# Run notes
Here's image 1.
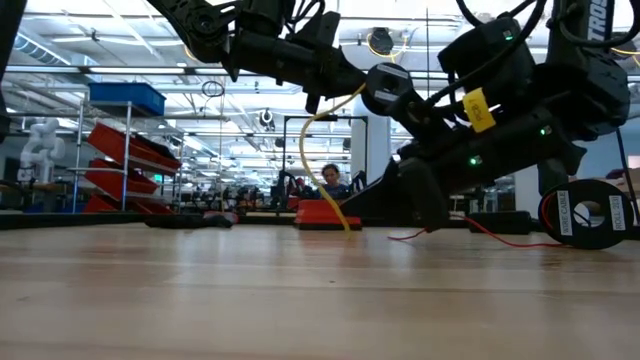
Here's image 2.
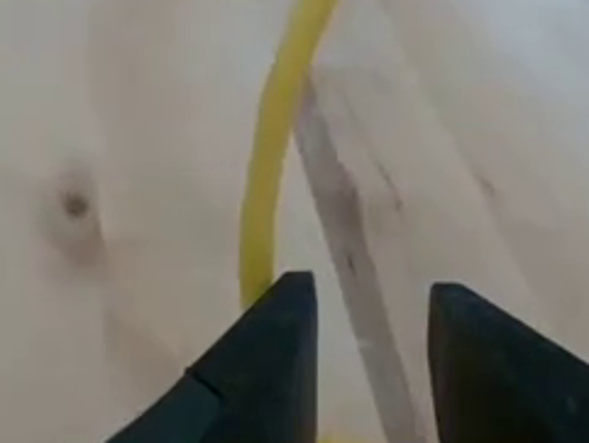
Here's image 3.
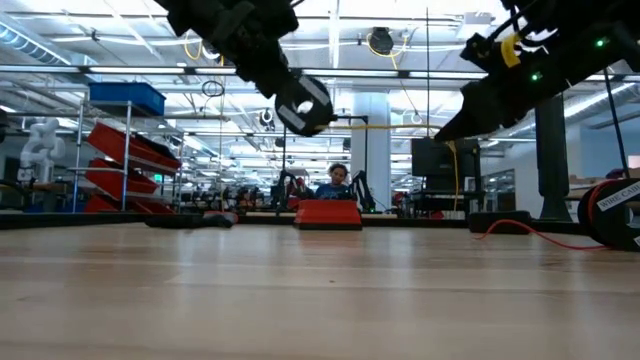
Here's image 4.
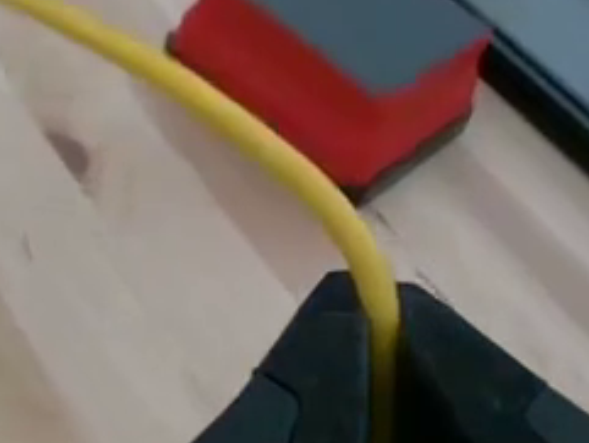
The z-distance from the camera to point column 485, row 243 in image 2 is 0.18 meters.
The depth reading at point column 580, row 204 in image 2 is 0.20 meters.
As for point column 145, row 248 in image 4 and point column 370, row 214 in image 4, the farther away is point column 370, row 214 in image 4.
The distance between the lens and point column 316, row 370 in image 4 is 0.08 meters.
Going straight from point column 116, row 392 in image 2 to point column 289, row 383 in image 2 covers 0.06 meters.
